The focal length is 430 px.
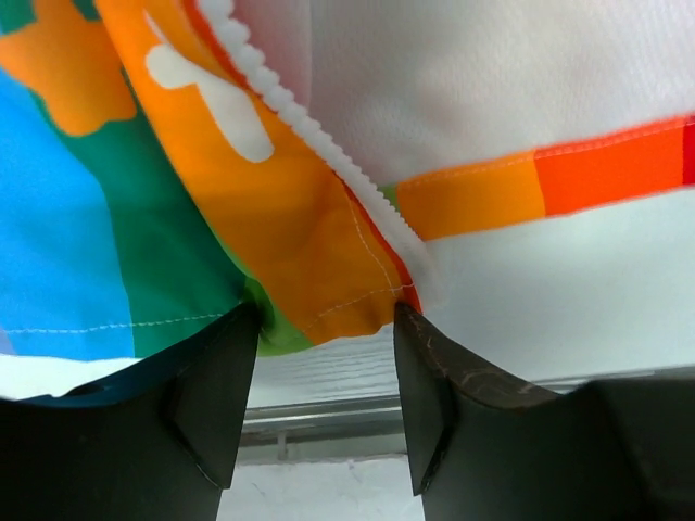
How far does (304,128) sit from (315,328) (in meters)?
0.07

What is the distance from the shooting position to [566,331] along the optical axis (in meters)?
0.16

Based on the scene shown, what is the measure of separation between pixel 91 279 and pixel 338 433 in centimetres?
13.1

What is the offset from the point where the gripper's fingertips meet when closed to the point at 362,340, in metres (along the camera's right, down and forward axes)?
(0.014, 0.012, 0.010)

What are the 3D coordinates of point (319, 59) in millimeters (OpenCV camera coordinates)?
(-5, -48, 99)

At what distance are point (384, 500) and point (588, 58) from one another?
23.0cm

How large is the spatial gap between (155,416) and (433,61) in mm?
95

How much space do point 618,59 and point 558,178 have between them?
0.03 meters

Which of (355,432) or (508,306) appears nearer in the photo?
(508,306)

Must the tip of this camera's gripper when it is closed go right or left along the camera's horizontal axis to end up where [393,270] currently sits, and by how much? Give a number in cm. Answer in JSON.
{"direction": "right", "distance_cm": 2.3}

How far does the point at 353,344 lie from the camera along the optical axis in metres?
0.16

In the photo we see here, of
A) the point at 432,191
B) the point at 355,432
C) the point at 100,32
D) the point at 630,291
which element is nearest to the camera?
the point at 100,32

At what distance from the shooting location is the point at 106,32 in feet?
0.31

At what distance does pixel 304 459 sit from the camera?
211 millimetres

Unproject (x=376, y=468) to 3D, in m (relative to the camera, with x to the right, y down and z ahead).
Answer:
(0.019, 0.103, 0.214)

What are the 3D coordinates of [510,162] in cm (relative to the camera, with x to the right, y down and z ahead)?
(4.7, -2.8, 11.7)

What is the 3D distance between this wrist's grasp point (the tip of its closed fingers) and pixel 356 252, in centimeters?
3.0

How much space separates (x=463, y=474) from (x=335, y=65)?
89 millimetres

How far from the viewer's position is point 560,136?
0.11 meters

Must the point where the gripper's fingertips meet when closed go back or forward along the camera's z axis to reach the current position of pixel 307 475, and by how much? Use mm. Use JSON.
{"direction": "forward", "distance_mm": 68}

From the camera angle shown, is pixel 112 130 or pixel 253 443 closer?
pixel 112 130

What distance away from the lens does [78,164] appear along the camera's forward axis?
0.375ft

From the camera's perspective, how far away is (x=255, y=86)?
9.7cm

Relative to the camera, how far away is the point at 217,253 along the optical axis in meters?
0.13

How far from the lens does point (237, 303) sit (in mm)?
145

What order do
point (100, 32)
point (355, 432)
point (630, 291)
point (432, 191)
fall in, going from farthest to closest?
1. point (355, 432)
2. point (630, 291)
3. point (432, 191)
4. point (100, 32)
